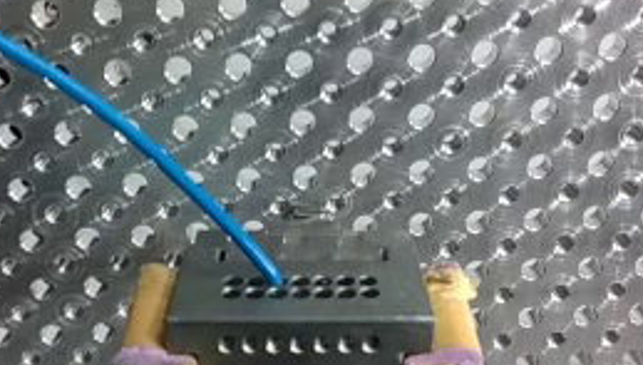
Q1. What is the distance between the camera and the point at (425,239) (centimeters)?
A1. 28.2

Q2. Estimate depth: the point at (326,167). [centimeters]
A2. 27.0

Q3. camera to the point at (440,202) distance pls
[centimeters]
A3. 27.7

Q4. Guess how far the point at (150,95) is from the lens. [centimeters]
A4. 26.1

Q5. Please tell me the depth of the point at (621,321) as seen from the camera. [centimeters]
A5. 29.6

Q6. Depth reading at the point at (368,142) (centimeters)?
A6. 26.7

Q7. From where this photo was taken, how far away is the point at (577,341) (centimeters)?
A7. 29.9

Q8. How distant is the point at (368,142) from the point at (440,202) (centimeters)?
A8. 3.6

